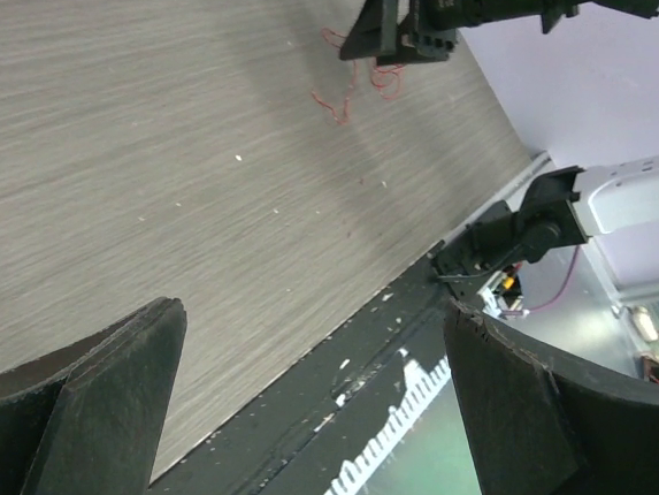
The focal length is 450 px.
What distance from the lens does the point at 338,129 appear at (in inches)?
20.44

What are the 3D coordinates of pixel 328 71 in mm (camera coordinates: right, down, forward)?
(-1, -208, 536)

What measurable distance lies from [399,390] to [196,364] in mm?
214

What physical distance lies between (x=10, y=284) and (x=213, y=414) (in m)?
0.172

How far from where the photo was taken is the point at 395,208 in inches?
21.11

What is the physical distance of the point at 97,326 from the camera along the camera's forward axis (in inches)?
12.67

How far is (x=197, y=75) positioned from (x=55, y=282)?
0.231 meters

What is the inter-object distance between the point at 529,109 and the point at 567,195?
36.7 centimetres

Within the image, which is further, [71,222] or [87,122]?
[87,122]

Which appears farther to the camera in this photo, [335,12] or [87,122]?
[335,12]

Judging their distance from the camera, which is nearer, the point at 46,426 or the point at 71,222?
the point at 46,426

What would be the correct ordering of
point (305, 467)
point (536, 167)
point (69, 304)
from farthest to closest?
point (536, 167) → point (305, 467) → point (69, 304)

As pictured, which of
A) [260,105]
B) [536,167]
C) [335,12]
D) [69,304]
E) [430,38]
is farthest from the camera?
[536,167]

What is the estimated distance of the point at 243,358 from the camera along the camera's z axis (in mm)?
378

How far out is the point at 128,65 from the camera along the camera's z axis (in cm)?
39.2

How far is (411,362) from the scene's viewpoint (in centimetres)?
48.3

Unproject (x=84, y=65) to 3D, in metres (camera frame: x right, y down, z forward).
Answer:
(-0.203, -0.151, 0.369)

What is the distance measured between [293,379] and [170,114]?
0.261 metres

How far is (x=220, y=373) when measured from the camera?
0.363m

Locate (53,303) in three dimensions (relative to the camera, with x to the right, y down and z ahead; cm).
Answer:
(-19.3, 3.9, 31.0)

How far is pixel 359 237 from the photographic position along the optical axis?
491 mm

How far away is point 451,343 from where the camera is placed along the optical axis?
0.140 metres

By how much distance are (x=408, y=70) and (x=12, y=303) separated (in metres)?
0.546
